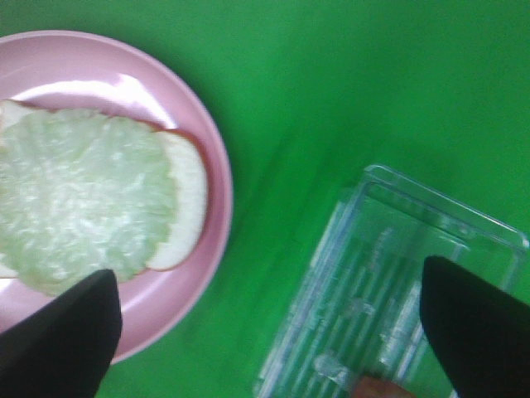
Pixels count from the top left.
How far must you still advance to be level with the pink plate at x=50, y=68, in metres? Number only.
0.180
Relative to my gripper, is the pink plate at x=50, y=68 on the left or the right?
left
